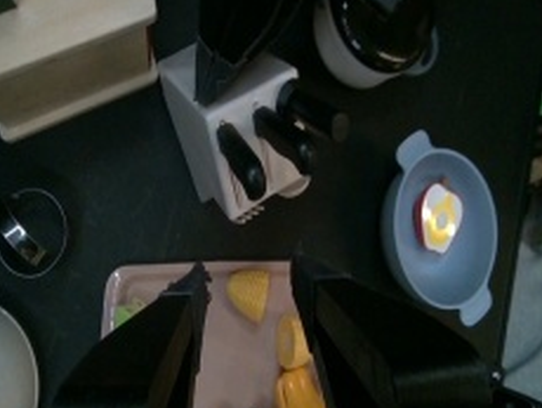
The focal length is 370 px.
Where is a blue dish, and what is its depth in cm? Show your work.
Position in the image: (439, 279)
Endpoints: (382, 228), (496, 228)
Size in the image = 496 - 382 = 114 px
Actual size ≈ 13.5 cm
Distance = focal length × actual size / size in the image = 370 × 13.5 / 114 = 43.8 cm
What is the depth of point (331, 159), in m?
0.450
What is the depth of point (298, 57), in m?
0.460
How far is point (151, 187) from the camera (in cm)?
39.3
